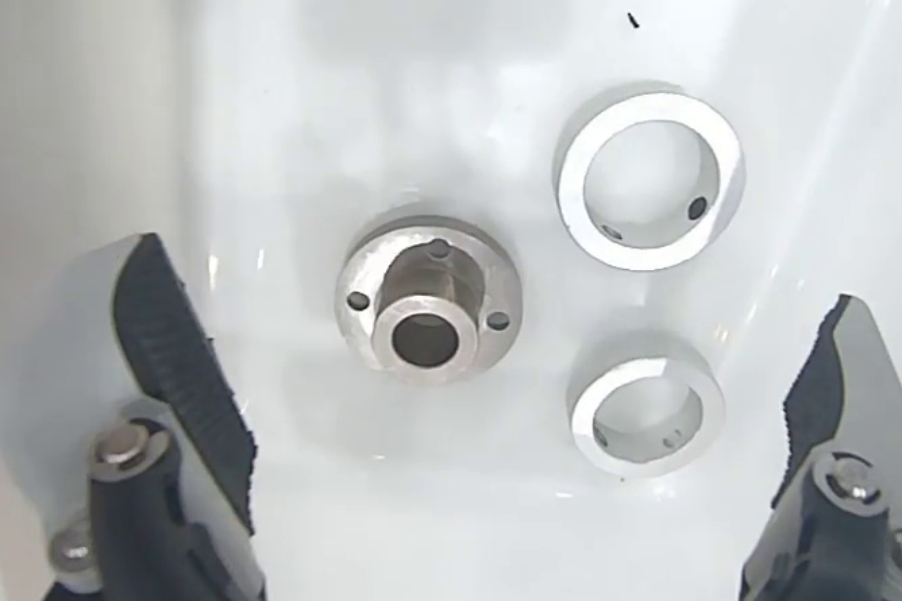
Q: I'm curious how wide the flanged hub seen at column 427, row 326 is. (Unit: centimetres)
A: 5.5 cm
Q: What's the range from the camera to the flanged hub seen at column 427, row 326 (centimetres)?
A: 18.5 cm
